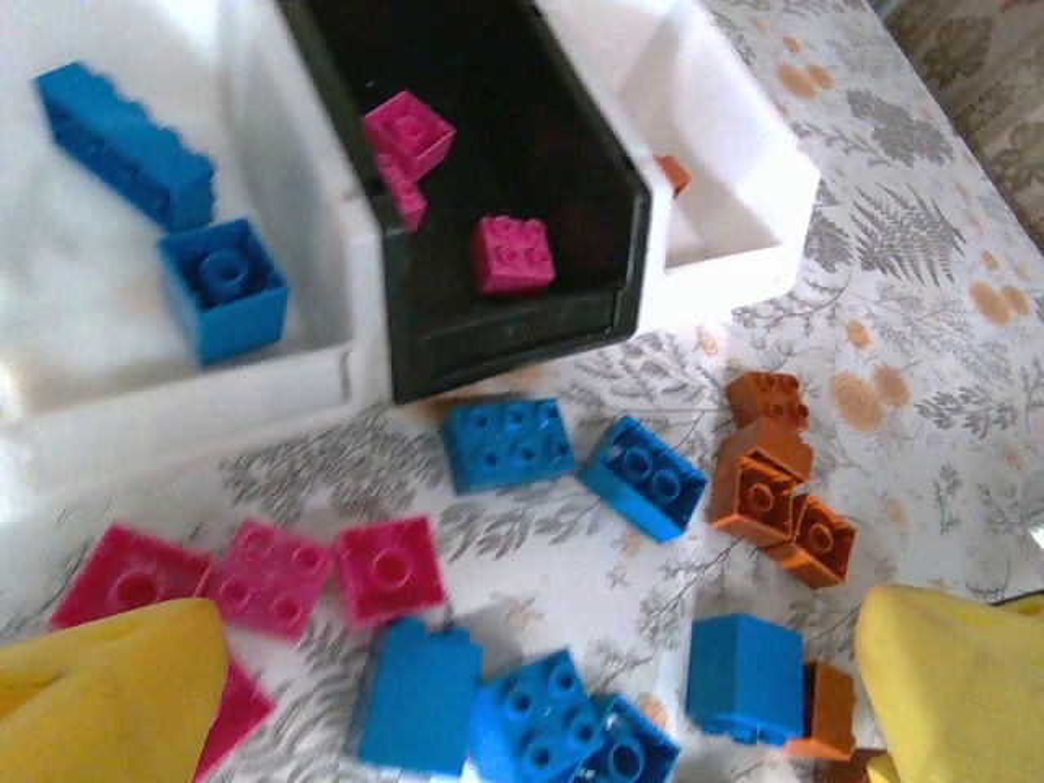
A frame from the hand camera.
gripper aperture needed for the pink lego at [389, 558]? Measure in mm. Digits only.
33
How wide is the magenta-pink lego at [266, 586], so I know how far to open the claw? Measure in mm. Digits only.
32
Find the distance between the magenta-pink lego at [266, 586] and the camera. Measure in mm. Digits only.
198
